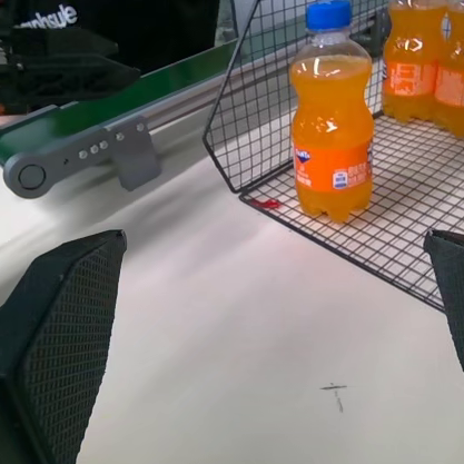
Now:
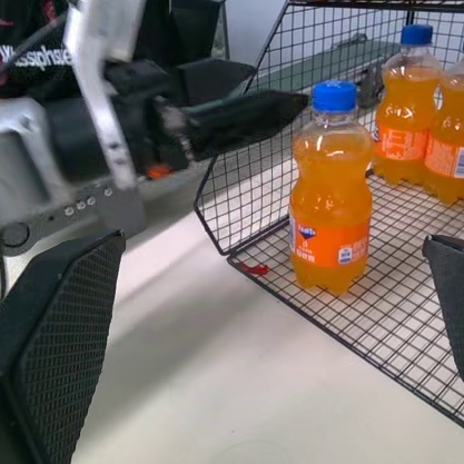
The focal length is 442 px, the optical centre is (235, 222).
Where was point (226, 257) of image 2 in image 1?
[238, 195]
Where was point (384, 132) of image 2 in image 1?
[392, 68]
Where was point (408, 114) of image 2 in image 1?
[417, 46]
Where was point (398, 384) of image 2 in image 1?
[410, 295]
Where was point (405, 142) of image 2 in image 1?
[414, 76]
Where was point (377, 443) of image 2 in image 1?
[390, 345]
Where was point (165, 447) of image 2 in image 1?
[184, 358]
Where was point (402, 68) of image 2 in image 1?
out of view
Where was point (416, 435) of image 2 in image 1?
[428, 337]
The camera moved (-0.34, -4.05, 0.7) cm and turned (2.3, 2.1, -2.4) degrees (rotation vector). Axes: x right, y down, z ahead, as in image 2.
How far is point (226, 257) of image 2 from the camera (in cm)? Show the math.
In image 1: (238, 195)
Lens distortion: small
Without the rotation = (238, 195) rotated by (-2.3, -2.1, 2.4) degrees = (223, 213)
Parallax in y = 213 − 257 = -44 px
Pixels from centre = 213 − 222 = -9 px
Depth = (focal length × move down − pixels from centre × move ahead) / parallax = (442 × (-4.05) − (-9) × 0.7) / (-44) = (-1790.1 − (-6.3)) / (-44) = -1783.8 / (-44) = 40.5 cm
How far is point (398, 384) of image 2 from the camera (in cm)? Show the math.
In image 1: (410, 295)
Lens distortion: small
Without the rotation = (410, 295) rotated by (-2.3, -2.1, 2.4) degrees = (389, 319)
Parallax in y = 319 − 384 = -65 px
Pixels from centre = 319 − 222 = 97 px
Depth = (focal length × move down − pixels from centre × move ahead) / parallax = (442 × (-4.05) − 97 × 0.7) / (-65) = (-1790.1 − 67.9) / (-65) = -1858 / (-65) = 28.6 cm
